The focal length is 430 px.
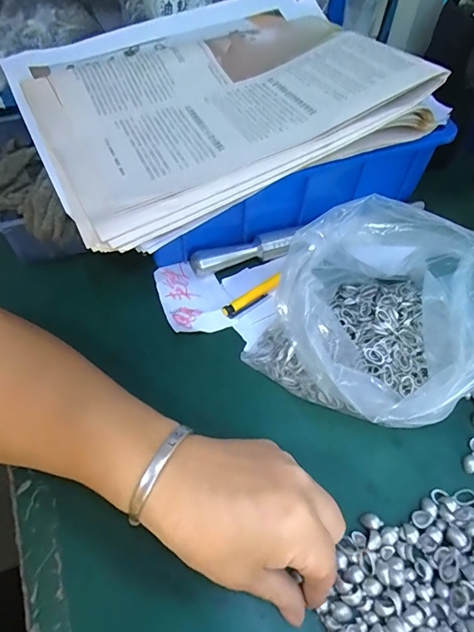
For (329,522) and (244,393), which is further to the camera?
(244,393)

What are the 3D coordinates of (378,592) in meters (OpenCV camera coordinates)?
(0.083, 0.161, 0.253)

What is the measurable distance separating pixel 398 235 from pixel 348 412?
0.13 m

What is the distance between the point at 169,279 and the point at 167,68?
0.18 m

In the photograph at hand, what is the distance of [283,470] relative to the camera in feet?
0.74

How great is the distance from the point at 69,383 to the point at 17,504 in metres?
0.09

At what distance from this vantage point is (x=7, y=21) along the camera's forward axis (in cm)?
170.2

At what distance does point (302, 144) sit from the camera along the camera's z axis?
0.997 feet

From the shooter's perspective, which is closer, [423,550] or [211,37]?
[423,550]

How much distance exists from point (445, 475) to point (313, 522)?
136 mm

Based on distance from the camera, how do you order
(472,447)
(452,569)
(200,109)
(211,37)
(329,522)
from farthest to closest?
(211,37)
(200,109)
(472,447)
(452,569)
(329,522)

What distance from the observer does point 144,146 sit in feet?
1.04

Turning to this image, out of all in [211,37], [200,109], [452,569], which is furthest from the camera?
[211,37]

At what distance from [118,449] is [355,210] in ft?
0.71

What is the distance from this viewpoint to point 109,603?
0.818ft

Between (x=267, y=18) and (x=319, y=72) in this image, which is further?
(x=267, y=18)

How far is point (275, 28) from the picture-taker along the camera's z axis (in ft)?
1.33

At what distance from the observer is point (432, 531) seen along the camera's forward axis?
0.27 meters

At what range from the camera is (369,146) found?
1.051ft

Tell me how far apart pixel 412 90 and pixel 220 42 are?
0.19m

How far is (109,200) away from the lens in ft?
0.95

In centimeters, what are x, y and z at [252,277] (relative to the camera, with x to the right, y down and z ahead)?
(1.4, -3.5, 38.8)

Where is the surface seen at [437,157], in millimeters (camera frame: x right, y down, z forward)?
(213, -168, 451)
